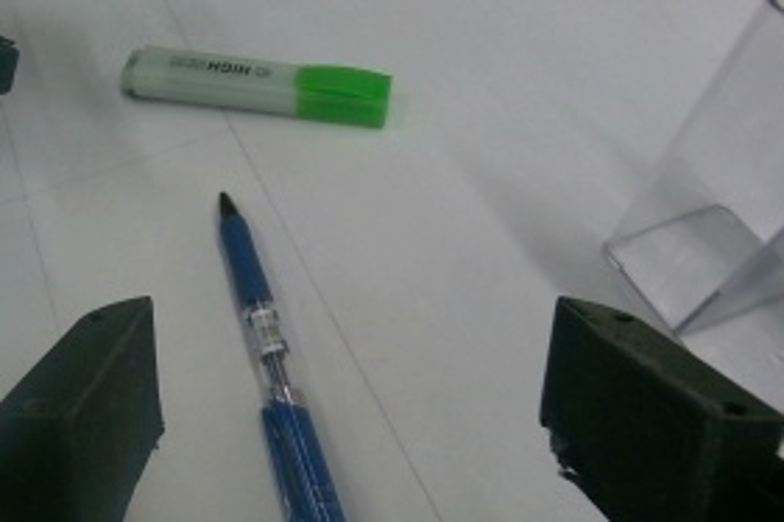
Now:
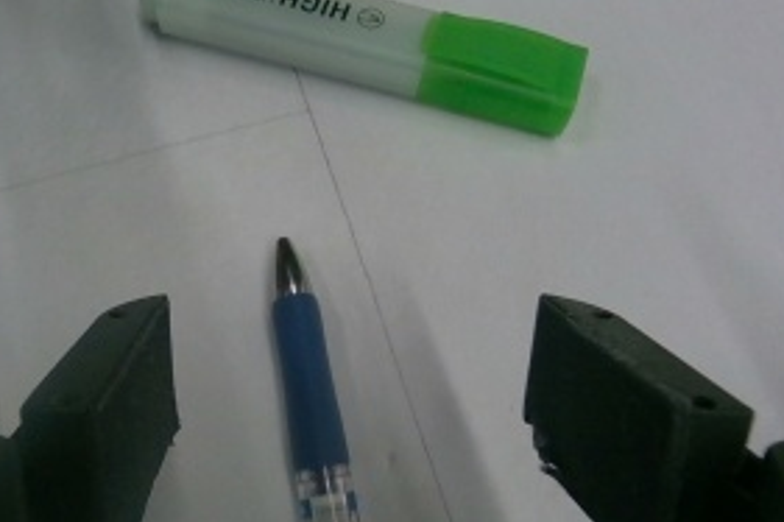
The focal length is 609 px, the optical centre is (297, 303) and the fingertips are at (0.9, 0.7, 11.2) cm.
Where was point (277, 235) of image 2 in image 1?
[220, 197]
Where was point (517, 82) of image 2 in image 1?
[352, 96]
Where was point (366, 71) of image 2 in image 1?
[264, 101]
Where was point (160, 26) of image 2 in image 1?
[135, 91]
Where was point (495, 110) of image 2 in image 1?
[343, 115]
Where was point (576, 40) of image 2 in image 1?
[383, 71]
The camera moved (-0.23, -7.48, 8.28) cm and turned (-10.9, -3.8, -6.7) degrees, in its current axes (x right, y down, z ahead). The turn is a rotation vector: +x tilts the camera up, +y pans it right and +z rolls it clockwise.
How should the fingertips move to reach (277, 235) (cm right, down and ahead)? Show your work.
In image 1: (220, 197)
Lens distortion: small
Corrected for the turn = (220, 197) rotated by (10.9, 3.8, 6.7) degrees = (278, 67)
Shift in y = 67 − 235 = -168 px
Pixels from centre = 67 − 303 = -236 px
Depth = (focal length × move down − pixels from centre × move ahead) ÷ shift = (609 × (-7.48) − (-236) × 8.28) ÷ (-168) = (-4555.32 − (-1954.08)) ÷ (-168) = -2601.24 ÷ (-168) = 15.5 cm
Right of the camera = (x − centre x) × depth ÷ focal length = (277 − 297) × 15.5 ÷ 609 = -0.5 cm
Down from the camera = (y − centre y) × depth ÷ focal length = (235 − 303) × 15.5 ÷ 609 = -1.7 cm
From the fingertips = (right, down, depth) − fingertips = (-0.5, -1.7, 15.5) − (0.9, 0.7, 11.2) = (-1.4, -2.4, 4.3) cm
Between the fingers? no
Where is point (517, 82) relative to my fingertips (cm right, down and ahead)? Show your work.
In image 1: (352, 96)
Lens distortion: small
Corrected for the turn = (352, 96) rotated by (10.9, 3.8, 6.7) degrees = (433, -35)
Shift in y = -35 − 82 = -117 px
Pixels from centre = -35 − 303 = -338 px
Depth = (focal length × move down − pixels from centre × move ahead) ÷ shift = (609 × (-7.48) − (-338) × 8.28) ÷ (-117) = (-4555.32 − (-2798.64)) ÷ (-117) = -1756.68 ÷ (-117) = 15.0 cm
Right of the camera = (x − centre x) × depth ÷ focal length = (517 − 297) × 15.0 ÷ 609 = 5.4 cm
Down from the camera = (y − centre y) × depth ÷ focal length = (82 − 303) × 15.0 ÷ 609 = -5.4 cm
From the fingertips = (right, down, depth) − fingertips = (5.4, -5.4, 15.0) − (0.9, 0.7, 11.2) = (4.5, -6.1, 3.8) cm
Between the fingers? no
